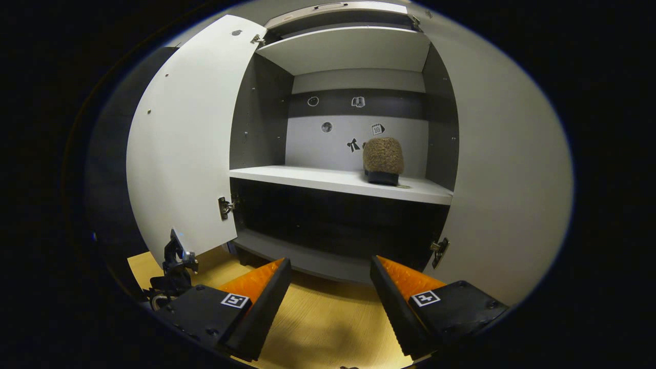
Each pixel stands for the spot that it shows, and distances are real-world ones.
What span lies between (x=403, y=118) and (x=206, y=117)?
1.775 ft

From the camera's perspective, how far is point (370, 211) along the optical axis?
20.89 inches

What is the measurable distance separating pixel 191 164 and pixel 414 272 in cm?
40.2

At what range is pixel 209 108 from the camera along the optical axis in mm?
250

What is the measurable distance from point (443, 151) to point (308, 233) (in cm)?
42.9

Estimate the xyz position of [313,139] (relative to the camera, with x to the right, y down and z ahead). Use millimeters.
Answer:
(-57, -198, 548)

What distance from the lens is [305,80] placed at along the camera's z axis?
50.6 cm

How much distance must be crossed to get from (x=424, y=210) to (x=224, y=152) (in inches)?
20.89

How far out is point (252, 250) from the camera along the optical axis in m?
0.343

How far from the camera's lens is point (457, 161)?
0.724ft

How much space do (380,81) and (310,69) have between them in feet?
0.893

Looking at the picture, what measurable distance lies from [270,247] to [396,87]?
0.661 metres

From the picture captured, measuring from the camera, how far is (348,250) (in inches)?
14.86

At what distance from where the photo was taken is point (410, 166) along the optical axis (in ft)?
1.513

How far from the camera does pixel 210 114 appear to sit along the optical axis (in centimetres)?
25.8

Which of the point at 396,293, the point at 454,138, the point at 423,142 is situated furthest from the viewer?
the point at 423,142

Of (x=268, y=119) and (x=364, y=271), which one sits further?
(x=268, y=119)

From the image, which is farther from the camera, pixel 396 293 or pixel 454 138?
pixel 454 138

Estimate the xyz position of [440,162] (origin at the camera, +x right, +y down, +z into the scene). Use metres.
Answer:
(0.258, -0.071, 0.314)

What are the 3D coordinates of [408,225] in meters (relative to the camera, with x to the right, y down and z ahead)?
(0.263, 0.138, 0.492)

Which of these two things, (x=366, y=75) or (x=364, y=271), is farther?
(x=366, y=75)

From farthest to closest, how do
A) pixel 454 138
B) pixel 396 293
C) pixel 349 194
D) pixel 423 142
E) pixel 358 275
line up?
pixel 349 194, pixel 423 142, pixel 358 275, pixel 454 138, pixel 396 293

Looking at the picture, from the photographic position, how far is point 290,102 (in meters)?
0.545
